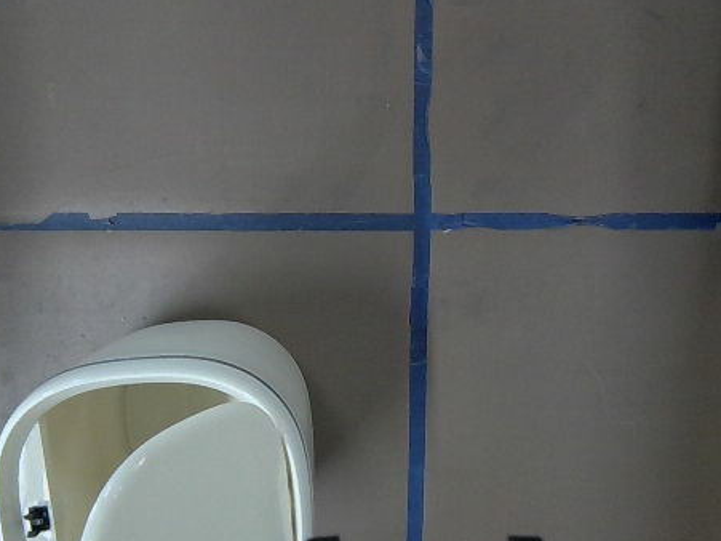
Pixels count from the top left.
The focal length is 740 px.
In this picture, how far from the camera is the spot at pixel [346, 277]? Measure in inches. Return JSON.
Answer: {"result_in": 17.1}
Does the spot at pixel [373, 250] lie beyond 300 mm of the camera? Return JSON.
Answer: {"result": true}
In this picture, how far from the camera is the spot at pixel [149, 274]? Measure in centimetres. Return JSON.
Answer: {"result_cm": 43.2}
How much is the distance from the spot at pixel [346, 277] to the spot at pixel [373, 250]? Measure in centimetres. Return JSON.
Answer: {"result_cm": 2.2}
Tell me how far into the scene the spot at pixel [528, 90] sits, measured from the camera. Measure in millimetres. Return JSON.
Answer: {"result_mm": 424}
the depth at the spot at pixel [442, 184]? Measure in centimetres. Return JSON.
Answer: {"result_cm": 43.0}
